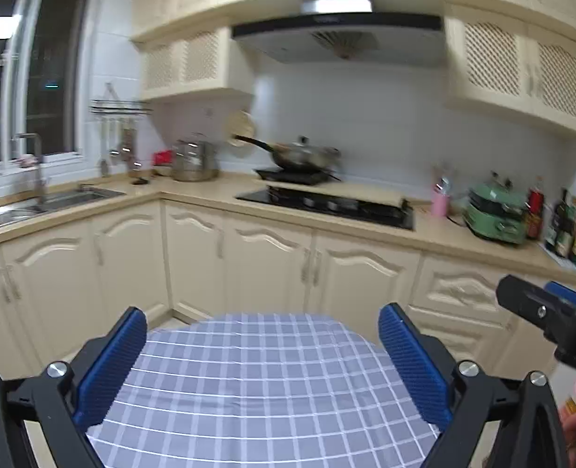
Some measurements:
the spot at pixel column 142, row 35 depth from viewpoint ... 1371 millimeters.
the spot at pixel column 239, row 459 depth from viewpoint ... 279 millimeters.
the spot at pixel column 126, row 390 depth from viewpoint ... 349 millimeters.
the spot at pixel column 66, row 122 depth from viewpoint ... 1276 millimeters.
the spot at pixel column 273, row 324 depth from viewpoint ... 571 millimeters.
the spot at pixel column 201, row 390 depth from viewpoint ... 385 millimeters.
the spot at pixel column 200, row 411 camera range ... 346 millimeters.
